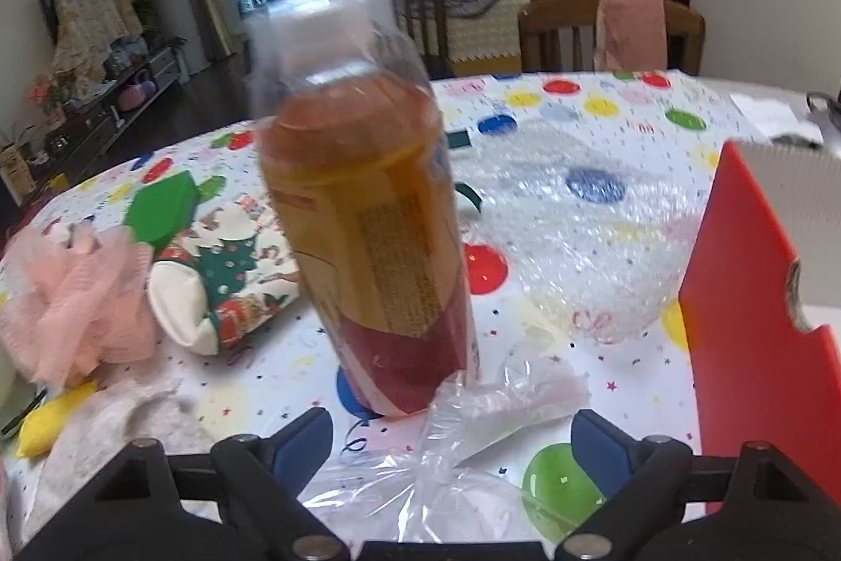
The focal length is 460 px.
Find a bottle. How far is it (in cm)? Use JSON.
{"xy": [356, 167], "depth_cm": 12.2}
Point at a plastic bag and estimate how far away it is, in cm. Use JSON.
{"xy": [421, 495], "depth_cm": 19.0}
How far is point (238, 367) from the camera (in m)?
0.248
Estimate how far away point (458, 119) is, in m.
0.422
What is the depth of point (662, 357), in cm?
22.3
